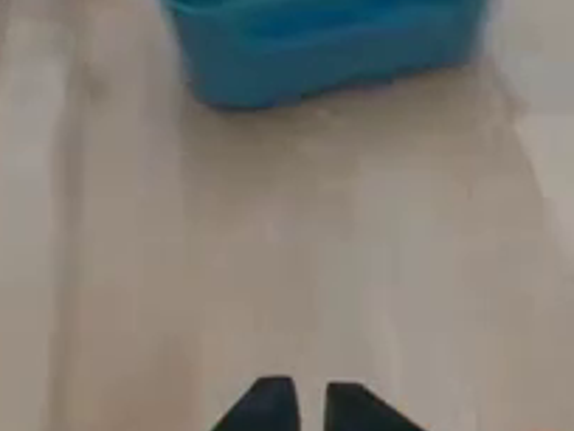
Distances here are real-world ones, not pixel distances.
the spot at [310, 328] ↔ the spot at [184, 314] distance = 0.048 m
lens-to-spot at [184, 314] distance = 0.337 m
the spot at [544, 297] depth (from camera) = 0.331 m
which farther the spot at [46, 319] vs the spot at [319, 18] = The spot at [319, 18]
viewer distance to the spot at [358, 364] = 0.316 m
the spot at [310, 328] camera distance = 0.329 m
